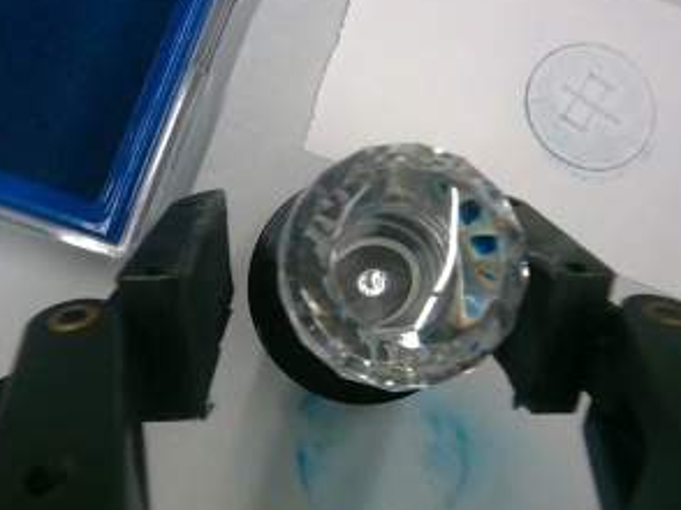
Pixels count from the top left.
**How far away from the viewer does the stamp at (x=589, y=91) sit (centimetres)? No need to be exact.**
15 centimetres

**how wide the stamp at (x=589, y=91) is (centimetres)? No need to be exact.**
4 centimetres

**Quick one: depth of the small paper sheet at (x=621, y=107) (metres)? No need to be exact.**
0.15 metres

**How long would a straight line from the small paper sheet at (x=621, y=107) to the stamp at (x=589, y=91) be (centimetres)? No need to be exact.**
1 centimetre

